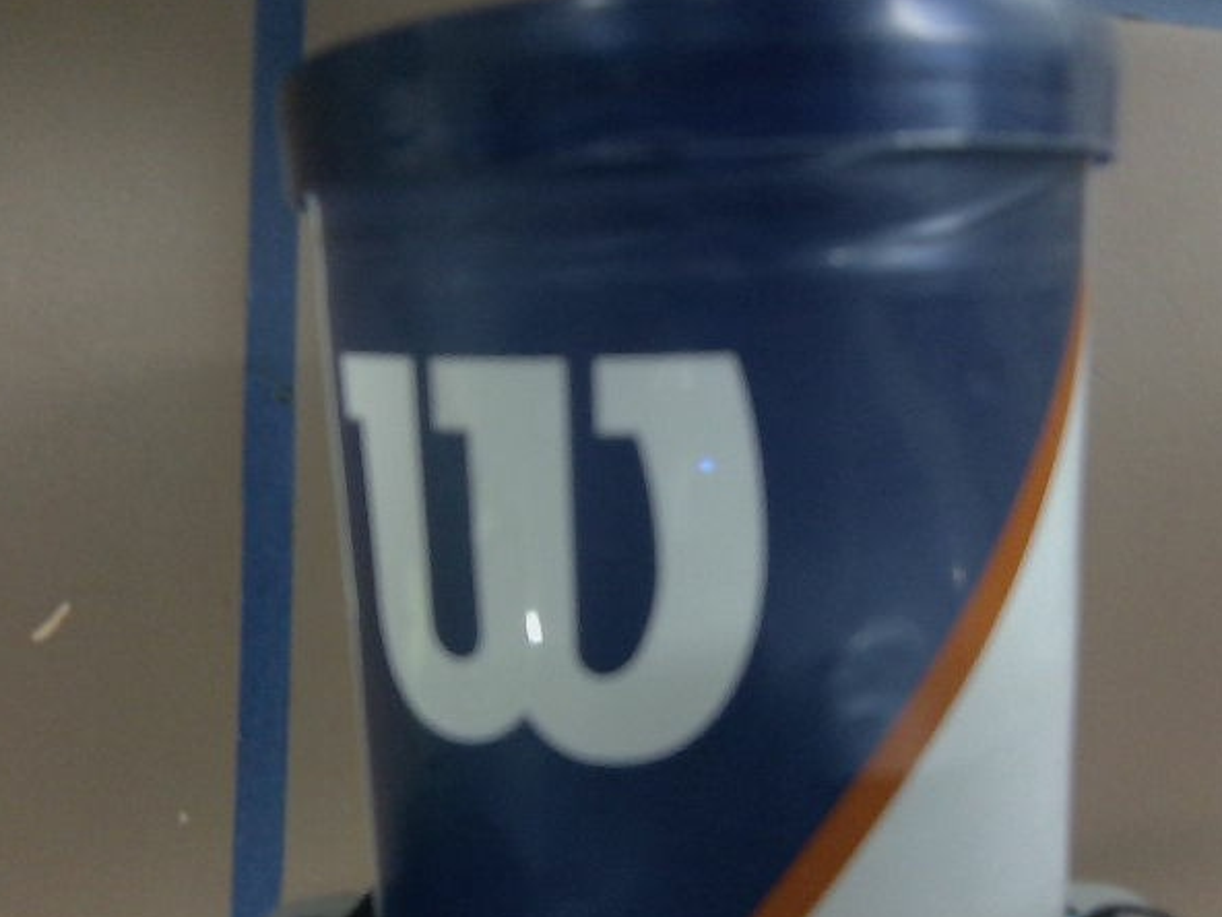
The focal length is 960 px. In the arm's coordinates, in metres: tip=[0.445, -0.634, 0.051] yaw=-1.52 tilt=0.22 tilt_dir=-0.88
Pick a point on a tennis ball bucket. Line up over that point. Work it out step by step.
Tennis ball bucket: pixel (702, 310)
Spot straight below the gripper: (626, 743)
Error right in the picture ≈ -0.013 m (as if seen from straight overhead; perspective puts the point's pixel right of the landing spot)
Error up in the picture ≈ 0.071 m
Picture right, in the arm's axes = (cos(yaw), sin(yaw)) = (cos(-1.52), sin(-1.52)) = (0.051, -0.999)
Picture up, in the arm's axes = (-sin(yaw), cos(yaw)) = (0.999, 0.051)
Move = error right × picture right + error up × picture up = -0.013 × (0.051, -0.999) + 0.071 × (0.999, 0.051) = (0.070, 0.017) m
New position = tip + move = (0.445, -0.634) + (0.070, 0.017) = (0.515, -0.617) m
Length of the move = √(0.070² + 0.017²) = 0.072 m
Lined up to begin with (within 0.02 m)? 0.072 ≥ 0.02, so no
